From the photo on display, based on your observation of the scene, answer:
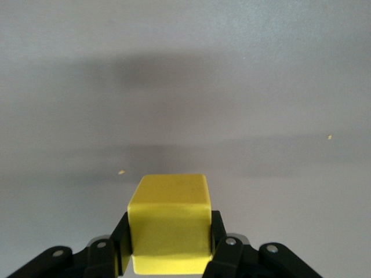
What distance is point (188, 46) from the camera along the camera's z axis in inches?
8.87

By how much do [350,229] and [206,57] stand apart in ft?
0.976

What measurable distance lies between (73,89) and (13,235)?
0.272 metres

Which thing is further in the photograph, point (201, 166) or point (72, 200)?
point (72, 200)

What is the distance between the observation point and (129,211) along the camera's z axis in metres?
0.133

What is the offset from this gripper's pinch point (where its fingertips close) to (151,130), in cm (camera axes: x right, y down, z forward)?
(-3.1, -7.1, 10.0)

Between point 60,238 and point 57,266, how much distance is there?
11.76 inches

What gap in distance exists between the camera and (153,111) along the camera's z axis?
10.01 inches

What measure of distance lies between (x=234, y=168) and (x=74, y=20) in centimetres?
23.7

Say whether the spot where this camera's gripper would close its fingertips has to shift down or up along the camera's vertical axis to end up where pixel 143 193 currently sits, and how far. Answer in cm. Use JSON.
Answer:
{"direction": "up", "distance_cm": 2.4}

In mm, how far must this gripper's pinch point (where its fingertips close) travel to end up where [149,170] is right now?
129

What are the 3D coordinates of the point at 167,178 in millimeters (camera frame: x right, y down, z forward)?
(-15, 30, 173)

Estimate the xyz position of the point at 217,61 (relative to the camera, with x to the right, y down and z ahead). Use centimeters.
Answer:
(3.1, -8.1, 22.9)

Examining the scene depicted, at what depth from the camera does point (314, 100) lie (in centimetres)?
23.8

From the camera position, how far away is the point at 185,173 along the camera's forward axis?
0.928ft

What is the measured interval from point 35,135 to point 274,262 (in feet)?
0.964

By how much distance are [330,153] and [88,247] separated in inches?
10.46

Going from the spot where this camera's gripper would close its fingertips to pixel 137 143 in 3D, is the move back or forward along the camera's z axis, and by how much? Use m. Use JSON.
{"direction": "forward", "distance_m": 0.108}

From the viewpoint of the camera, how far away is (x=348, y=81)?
0.229 meters

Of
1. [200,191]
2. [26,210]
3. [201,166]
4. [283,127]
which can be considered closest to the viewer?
[200,191]

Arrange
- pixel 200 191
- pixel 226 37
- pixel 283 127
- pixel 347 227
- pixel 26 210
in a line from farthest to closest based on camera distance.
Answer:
pixel 26 210 → pixel 347 227 → pixel 283 127 → pixel 226 37 → pixel 200 191

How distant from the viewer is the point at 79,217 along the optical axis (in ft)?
1.067

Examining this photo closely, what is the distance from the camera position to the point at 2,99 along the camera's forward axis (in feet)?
0.854

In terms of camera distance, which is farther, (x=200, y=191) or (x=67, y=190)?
(x=67, y=190)

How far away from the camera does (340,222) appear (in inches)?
11.78

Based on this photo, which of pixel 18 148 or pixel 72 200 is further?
pixel 72 200

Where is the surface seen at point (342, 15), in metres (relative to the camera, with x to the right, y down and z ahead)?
(0.144, -0.115, 0.207)
